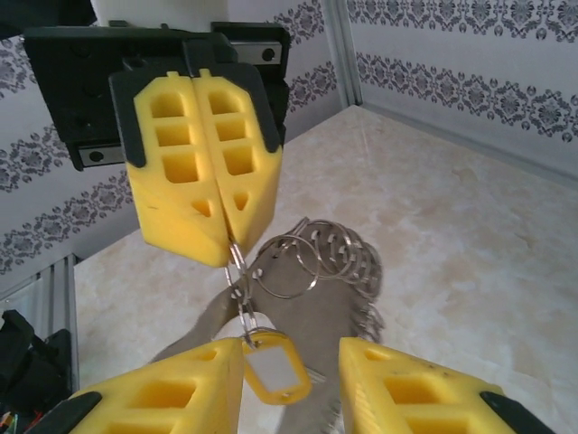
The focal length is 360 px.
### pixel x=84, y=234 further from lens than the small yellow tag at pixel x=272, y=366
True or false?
True.

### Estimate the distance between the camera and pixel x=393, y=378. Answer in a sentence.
It's about 0.070 metres away.

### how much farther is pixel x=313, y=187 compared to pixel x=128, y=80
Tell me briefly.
Looks like 0.541 metres.

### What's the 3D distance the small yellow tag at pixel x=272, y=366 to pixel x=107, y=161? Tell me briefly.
Roughly 0.122 metres in a straight line.

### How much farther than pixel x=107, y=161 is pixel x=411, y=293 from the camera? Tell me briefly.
by 0.273 metres

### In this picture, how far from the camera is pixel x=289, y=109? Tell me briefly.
Around 0.830 metres.

